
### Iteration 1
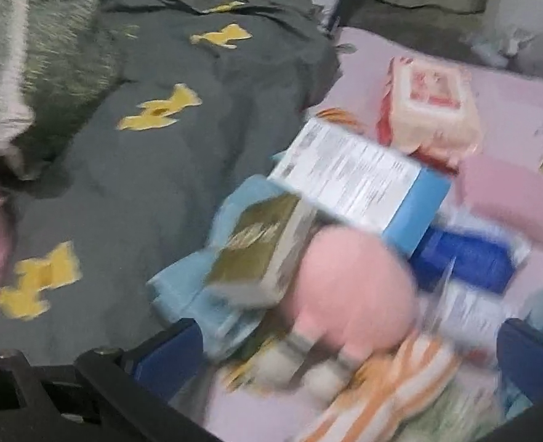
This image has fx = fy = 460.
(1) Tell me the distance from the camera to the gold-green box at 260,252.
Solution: Looks like 27.3 centimeters.
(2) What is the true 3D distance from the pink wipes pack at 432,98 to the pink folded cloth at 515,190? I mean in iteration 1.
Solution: 14.9 centimeters
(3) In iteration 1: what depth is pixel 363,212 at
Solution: 32.7 centimeters or so.

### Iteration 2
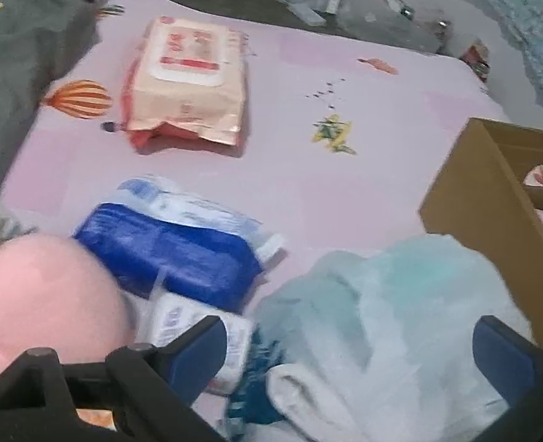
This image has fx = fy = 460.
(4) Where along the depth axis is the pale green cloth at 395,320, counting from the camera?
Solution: That's 21.5 centimeters.
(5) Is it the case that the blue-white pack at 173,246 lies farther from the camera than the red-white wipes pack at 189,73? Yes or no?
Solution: No.
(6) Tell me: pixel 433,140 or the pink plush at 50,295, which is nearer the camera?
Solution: The pink plush at 50,295 sits closer.
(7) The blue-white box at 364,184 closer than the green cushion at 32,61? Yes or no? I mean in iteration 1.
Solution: Yes.
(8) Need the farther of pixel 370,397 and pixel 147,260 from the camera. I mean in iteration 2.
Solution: Pixel 147,260 sits farther back.
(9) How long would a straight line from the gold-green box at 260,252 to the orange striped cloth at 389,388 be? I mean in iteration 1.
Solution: ~11.2 centimeters
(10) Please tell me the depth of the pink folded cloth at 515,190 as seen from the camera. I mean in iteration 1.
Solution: It's roughly 39.3 centimeters from the lens.
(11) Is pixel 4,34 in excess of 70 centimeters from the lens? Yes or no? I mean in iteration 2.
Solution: No.
